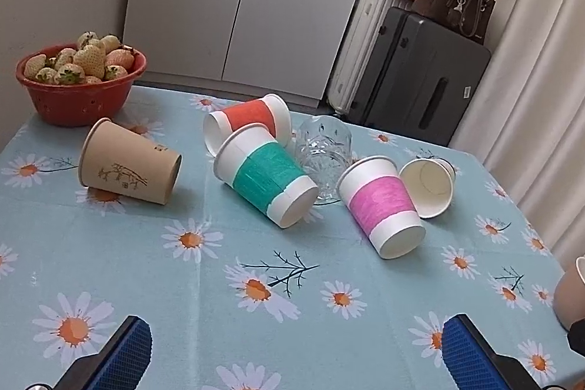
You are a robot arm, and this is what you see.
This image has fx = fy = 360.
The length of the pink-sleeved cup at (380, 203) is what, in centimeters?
11.0 centimeters

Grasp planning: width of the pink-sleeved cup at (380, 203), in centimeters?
6.1 centimeters

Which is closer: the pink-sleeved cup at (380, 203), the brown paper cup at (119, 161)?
The brown paper cup

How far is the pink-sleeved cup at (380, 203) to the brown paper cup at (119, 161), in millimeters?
252 millimeters

